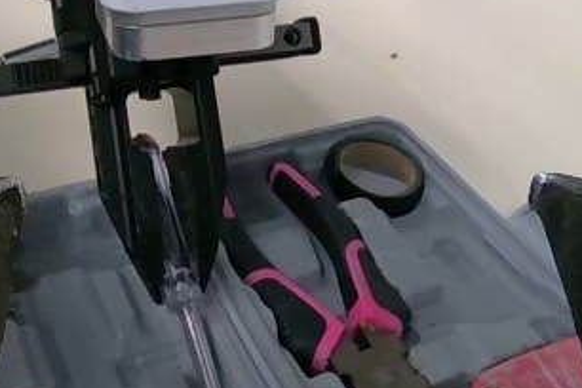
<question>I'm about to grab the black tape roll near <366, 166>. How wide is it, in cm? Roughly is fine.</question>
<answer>4</answer>
